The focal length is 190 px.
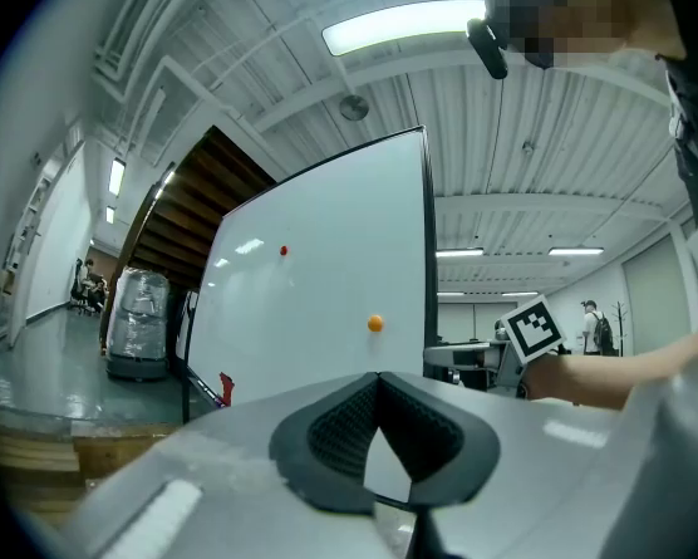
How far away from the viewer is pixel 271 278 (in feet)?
1.612

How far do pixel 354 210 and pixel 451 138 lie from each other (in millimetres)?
1731

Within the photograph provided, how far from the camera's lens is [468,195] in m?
1.960

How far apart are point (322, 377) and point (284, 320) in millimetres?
158

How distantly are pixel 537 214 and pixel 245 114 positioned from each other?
379.7 centimetres

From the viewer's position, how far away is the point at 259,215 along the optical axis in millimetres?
672

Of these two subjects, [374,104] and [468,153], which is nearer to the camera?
[374,104]

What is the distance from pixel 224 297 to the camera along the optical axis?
0.619 meters

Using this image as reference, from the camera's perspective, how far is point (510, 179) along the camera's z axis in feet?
5.081

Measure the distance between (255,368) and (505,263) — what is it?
4.348 meters

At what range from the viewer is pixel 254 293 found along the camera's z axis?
516 millimetres

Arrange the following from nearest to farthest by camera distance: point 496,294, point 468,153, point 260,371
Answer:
1. point 260,371
2. point 468,153
3. point 496,294

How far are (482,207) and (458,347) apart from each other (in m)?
2.370

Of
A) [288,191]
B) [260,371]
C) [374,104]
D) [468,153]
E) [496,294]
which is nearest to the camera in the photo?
[260,371]

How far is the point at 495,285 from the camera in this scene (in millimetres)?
3900

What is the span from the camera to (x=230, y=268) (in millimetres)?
659

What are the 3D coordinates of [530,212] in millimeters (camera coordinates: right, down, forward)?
(2548, -943, 1897)

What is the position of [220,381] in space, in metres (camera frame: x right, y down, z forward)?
(-0.400, 0.312, 0.495)

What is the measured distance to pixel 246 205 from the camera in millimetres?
764

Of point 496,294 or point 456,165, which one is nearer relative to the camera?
point 456,165

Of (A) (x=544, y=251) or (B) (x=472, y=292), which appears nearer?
(A) (x=544, y=251)

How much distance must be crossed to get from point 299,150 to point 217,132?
857 millimetres

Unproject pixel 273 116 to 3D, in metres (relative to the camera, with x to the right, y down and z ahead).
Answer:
(-0.676, -1.366, 1.258)
